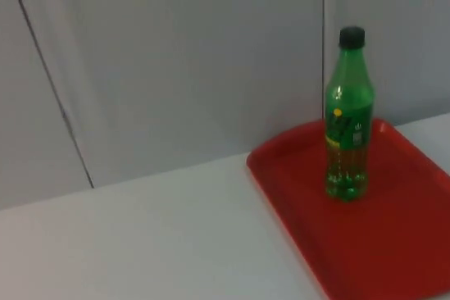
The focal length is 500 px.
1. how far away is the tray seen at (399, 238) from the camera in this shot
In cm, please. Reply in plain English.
In this image, the depth of the tray seen at (399, 238) is roughly 66.6cm.
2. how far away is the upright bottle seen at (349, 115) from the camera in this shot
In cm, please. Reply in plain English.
In this image, the depth of the upright bottle seen at (349, 115) is roughly 63.1cm.
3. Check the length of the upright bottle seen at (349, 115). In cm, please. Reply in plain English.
The longest side of the upright bottle seen at (349, 115) is approximately 23.9cm.
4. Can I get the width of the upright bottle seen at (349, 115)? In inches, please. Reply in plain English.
Side to side, the width of the upright bottle seen at (349, 115) is about 2.3in.
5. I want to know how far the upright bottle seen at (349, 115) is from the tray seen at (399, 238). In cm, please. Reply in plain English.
Measured point to point, the upright bottle seen at (349, 115) and the tray seen at (399, 238) are 17.6cm apart.
